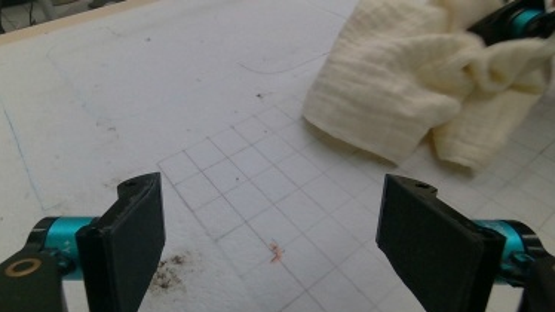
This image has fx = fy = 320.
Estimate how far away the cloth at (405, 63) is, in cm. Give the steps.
Real span ≈ 12.6 cm
Edges: (341, 29), (519, 123)
Span in pixels = √((519 − 341)² + (123 − 29)²) = 201 px
Distance from the camera = focal length × real span ÷ span in pixels = 320 × 12.6 ÷ 201 = 20.1 cm
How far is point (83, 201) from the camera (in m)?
0.190
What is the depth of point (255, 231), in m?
0.172
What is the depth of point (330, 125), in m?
0.212
